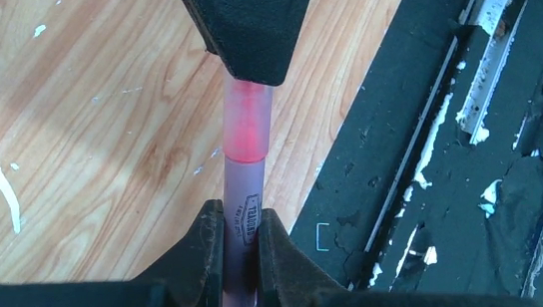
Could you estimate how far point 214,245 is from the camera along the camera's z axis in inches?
3.98

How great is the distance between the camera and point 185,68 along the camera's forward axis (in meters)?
0.189

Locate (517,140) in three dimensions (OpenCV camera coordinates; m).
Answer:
(0.116, -0.006, 0.209)

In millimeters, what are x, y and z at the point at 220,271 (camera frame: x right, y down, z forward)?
(-11, 25, 90)

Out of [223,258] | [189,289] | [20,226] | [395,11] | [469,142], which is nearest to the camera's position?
[189,289]

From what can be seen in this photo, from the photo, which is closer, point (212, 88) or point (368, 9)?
point (212, 88)

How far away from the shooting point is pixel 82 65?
0.594 ft

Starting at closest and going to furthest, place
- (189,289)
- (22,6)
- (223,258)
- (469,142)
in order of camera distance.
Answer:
1. (189,289)
2. (223,258)
3. (22,6)
4. (469,142)

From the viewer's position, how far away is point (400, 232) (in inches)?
7.44

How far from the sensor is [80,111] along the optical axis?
17.7cm

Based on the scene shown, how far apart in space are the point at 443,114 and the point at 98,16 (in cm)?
16.4

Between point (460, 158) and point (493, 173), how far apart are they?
0.055ft

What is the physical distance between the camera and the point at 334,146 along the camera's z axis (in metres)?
0.212

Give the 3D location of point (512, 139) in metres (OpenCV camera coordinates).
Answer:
(0.113, -0.007, 0.209)

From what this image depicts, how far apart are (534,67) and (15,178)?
0.246 metres

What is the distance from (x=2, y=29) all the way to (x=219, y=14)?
0.143 m

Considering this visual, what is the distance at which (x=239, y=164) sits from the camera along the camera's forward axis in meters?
0.110

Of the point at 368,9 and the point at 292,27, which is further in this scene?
the point at 368,9

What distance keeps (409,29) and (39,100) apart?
0.188 meters

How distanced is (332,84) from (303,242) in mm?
74

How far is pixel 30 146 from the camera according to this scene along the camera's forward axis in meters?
0.170

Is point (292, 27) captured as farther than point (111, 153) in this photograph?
No

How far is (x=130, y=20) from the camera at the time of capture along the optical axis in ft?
0.622
